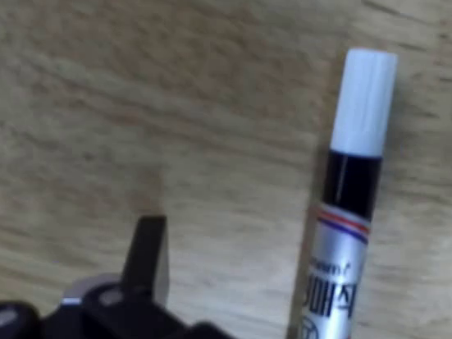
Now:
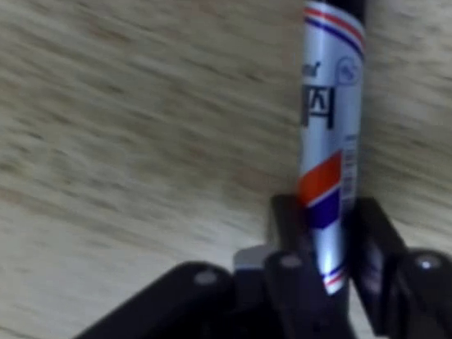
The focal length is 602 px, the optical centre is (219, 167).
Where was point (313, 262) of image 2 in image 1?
on the gripper
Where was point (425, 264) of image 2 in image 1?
on the gripper
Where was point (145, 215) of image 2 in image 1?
out of view
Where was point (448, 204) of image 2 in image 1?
out of view
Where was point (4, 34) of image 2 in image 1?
out of view
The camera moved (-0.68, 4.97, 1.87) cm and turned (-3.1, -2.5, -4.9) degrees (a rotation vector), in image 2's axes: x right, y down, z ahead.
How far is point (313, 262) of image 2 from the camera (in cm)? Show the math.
Match in image 1: it moves with the camera, so can't triangulate
Depth ≈ 12.7 cm
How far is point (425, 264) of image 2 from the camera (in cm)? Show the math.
Match in image 1: it moves with the camera, so can't triangulate
Depth ≈ 12.6 cm
